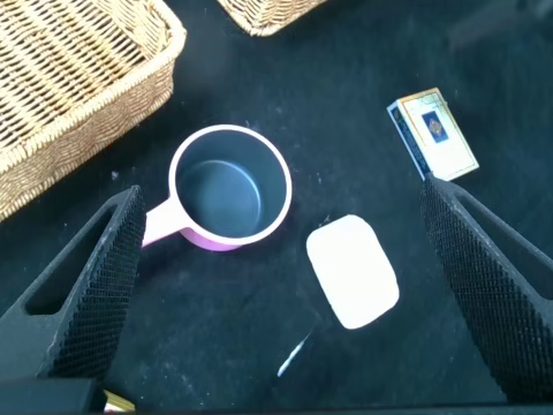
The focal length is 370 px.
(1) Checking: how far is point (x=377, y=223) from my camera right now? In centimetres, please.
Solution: Roughly 35.2 centimetres.
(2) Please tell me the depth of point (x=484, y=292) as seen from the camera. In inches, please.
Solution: Roughly 3.6 inches.
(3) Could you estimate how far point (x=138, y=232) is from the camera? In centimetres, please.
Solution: Roughly 10.6 centimetres.
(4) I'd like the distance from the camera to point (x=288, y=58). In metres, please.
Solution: Roughly 0.366 metres.
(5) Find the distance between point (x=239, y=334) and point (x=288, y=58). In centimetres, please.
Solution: Roughly 26.1 centimetres.
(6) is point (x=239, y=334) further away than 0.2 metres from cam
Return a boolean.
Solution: True
